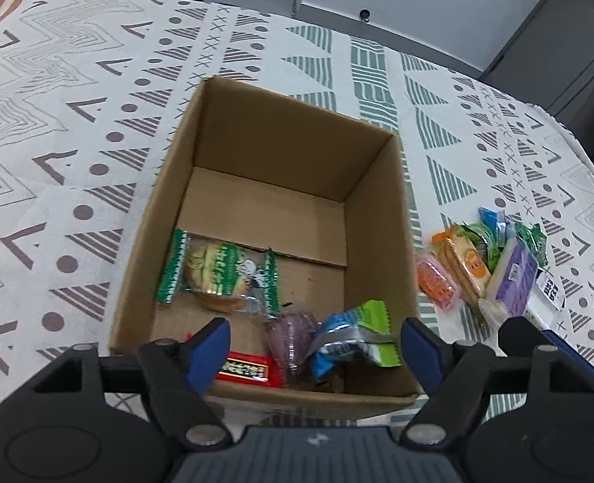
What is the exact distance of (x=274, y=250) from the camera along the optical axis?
0.967ft

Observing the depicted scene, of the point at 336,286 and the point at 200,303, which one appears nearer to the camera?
the point at 200,303

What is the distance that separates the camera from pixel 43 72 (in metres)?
0.33

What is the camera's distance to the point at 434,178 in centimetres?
40.9

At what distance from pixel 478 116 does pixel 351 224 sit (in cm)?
34.4

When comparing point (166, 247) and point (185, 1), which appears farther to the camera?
point (185, 1)

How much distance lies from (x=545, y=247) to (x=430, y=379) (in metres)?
0.38

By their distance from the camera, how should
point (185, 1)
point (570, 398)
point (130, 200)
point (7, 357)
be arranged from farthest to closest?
point (185, 1) → point (130, 200) → point (7, 357) → point (570, 398)

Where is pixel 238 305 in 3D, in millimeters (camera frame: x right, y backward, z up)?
(-39, -250, -43)

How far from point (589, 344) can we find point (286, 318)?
39.6 cm

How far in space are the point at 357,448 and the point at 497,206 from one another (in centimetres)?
44.3

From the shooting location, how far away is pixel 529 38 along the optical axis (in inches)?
47.00

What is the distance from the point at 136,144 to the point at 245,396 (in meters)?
0.26

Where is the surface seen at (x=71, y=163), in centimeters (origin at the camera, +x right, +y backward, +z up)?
(-20.3, -28.8, 6.9)

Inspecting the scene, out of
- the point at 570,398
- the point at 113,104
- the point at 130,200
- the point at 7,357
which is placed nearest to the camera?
the point at 570,398

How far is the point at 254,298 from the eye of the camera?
0.25 m

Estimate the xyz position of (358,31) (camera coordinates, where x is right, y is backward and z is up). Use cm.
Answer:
(24.5, -137.0, 87.3)

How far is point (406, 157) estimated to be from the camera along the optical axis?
0.41m

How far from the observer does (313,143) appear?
28.8 cm

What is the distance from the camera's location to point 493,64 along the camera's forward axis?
1436 millimetres

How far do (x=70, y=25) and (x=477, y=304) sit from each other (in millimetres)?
597

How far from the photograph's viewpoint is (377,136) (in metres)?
0.28

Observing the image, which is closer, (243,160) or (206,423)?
(206,423)
